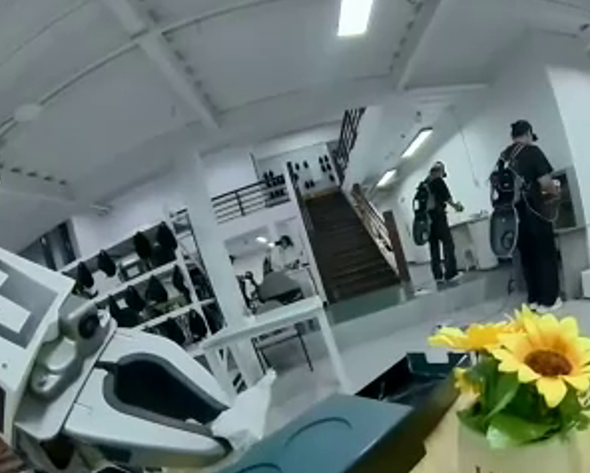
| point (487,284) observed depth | 3.09 m |
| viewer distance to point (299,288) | 3.50 m |
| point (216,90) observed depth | 3.10 m |
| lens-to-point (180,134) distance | 3.57 m |
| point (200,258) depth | 3.38 m |
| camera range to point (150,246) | 2.97 m |
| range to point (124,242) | 2.98 m |
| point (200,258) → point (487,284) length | 3.32 m |
